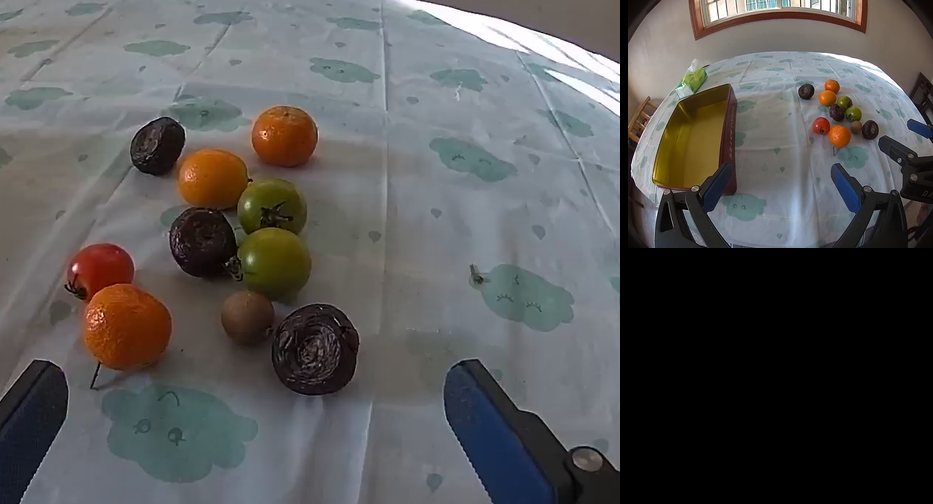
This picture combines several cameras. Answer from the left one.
[INFO] the cloud-print tablecloth located at (590, 86) depth estimate: 463 millimetres
[INFO] pixel (471, 219) range from camera: 278 millimetres
[INFO] the tangerine located at (126, 326) distance to camera: 168 millimetres
[INFO] farther one between pixel (239, 29) and pixel (574, 272): pixel (239, 29)
